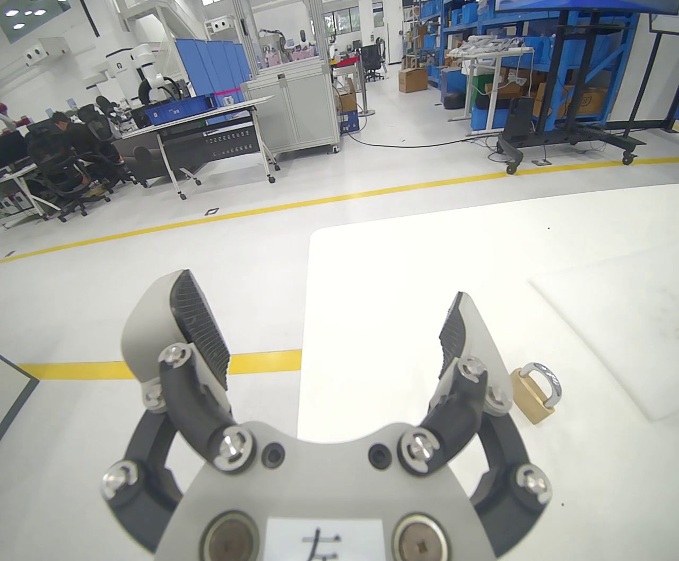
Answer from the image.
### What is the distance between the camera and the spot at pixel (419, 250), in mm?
Depth: 427 millimetres.

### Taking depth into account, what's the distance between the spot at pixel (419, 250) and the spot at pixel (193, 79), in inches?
I get 225 inches.

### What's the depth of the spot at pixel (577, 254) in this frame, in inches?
It's 14 inches away.

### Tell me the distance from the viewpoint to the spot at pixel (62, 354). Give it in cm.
Roughly 146 centimetres from the viewpoint.

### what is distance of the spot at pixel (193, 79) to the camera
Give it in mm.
I'd estimate 4214 millimetres.

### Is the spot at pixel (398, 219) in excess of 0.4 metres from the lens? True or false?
true

